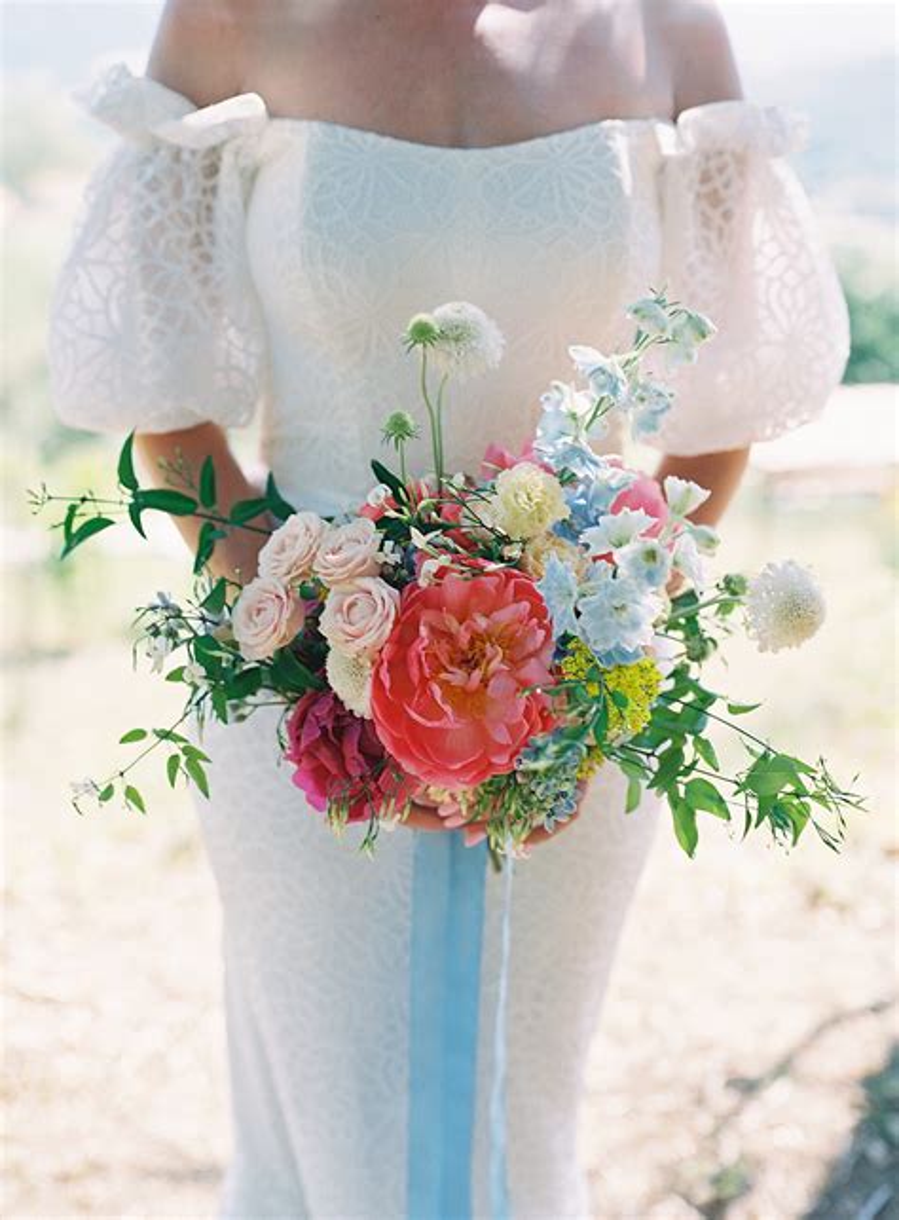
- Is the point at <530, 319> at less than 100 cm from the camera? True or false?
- False.
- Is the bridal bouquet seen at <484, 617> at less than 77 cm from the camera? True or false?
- False.
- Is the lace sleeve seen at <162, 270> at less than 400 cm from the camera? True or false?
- True.
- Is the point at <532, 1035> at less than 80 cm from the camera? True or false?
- False.
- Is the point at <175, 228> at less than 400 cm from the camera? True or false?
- True.
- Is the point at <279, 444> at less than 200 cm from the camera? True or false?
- True.
